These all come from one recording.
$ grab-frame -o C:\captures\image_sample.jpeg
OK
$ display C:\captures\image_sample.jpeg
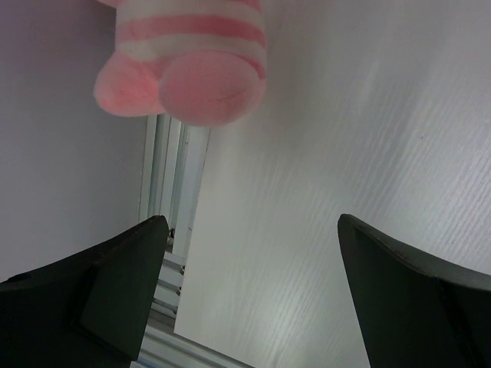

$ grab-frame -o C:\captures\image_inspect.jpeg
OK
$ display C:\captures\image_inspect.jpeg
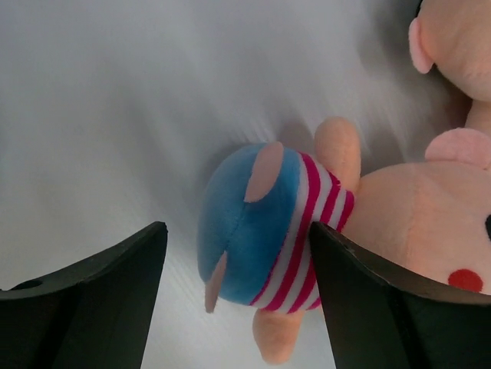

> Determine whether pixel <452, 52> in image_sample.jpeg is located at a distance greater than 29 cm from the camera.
No
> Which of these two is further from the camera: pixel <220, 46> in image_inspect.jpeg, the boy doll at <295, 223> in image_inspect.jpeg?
pixel <220, 46> in image_inspect.jpeg
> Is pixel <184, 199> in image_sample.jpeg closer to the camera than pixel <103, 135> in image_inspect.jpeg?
No
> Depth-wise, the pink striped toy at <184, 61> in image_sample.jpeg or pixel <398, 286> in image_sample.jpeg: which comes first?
pixel <398, 286> in image_sample.jpeg
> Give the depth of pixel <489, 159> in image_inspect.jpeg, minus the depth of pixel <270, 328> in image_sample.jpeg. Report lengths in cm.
-11.7
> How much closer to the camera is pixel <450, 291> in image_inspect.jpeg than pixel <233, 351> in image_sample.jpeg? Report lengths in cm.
23.1
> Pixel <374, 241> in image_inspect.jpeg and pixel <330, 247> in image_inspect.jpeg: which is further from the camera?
pixel <374, 241> in image_inspect.jpeg
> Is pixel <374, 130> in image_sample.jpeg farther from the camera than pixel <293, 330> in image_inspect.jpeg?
Yes
